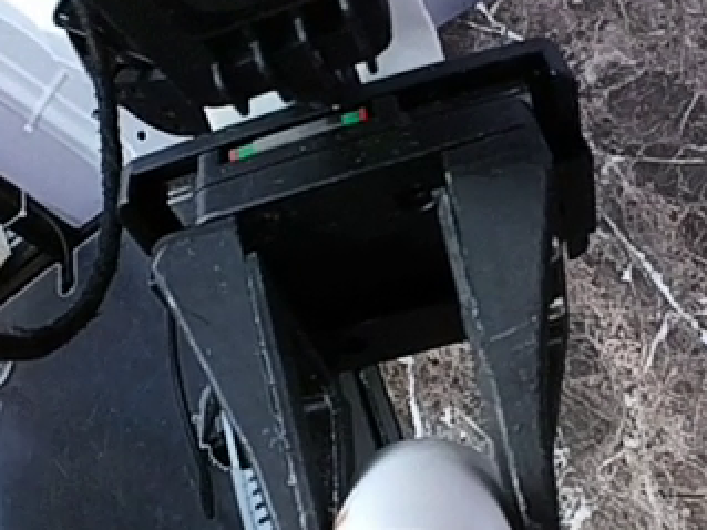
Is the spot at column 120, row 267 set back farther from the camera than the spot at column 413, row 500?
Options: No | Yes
Yes
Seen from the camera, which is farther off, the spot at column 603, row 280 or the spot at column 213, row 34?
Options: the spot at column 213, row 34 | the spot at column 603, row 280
the spot at column 603, row 280
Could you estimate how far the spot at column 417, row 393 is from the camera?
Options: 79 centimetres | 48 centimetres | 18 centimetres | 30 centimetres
48 centimetres
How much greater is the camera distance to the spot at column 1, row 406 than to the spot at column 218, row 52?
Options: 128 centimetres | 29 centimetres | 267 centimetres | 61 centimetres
61 centimetres
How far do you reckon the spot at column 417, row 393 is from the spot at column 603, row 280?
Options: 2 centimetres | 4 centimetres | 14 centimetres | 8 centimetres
14 centimetres
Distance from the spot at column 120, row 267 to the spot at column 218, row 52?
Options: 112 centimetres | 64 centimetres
64 centimetres
